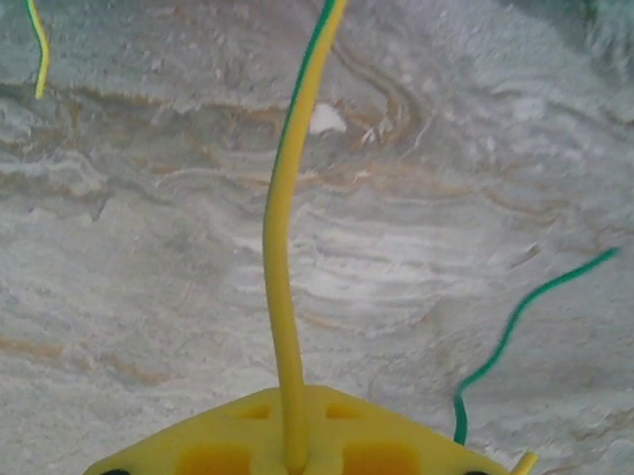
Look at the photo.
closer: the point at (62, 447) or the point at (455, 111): The point at (62, 447)
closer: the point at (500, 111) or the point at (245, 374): The point at (245, 374)
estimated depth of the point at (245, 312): 280 mm
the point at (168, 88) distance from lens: 272 mm
